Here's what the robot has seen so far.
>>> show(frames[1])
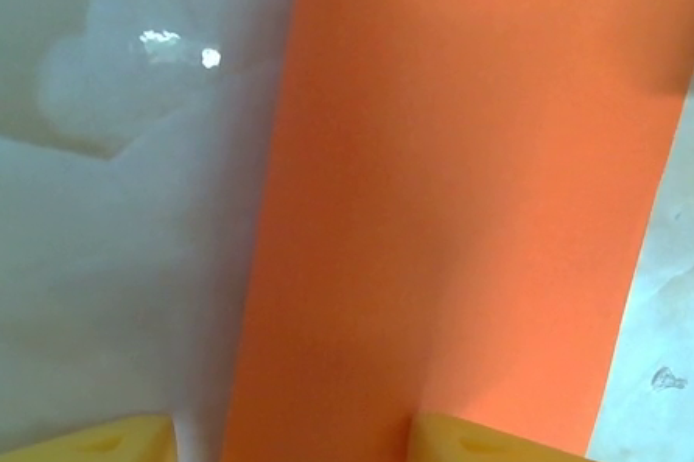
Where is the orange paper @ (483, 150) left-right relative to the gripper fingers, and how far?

1.2 in right

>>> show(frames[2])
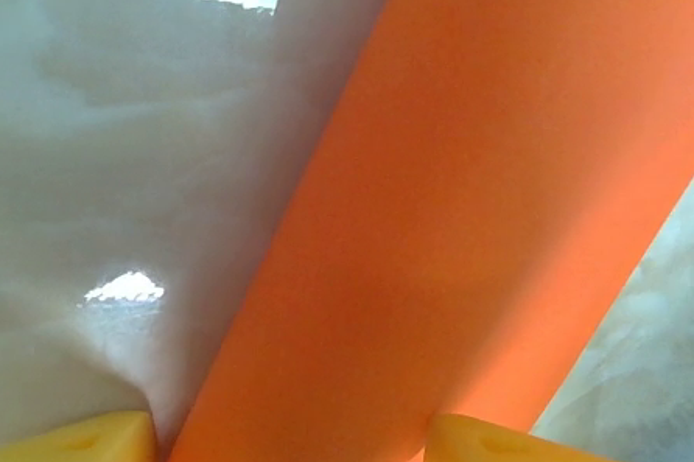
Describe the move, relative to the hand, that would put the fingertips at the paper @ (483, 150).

0.9 in right / 1.8 in up / 0.1 in forward

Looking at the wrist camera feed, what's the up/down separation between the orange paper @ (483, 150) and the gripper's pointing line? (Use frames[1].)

1.6 in up

